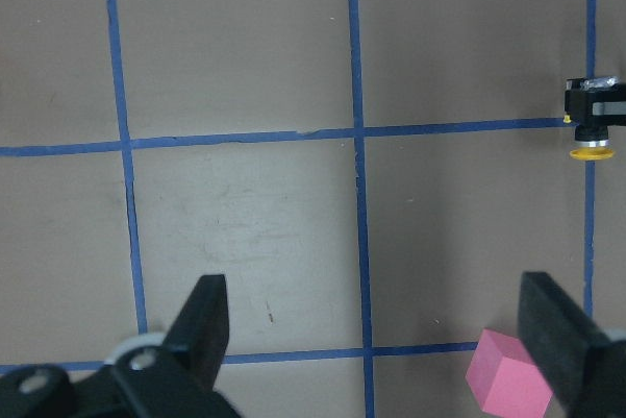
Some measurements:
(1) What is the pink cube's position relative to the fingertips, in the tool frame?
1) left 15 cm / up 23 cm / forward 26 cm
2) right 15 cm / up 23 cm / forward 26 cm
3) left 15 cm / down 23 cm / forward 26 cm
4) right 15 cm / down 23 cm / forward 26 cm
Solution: 4
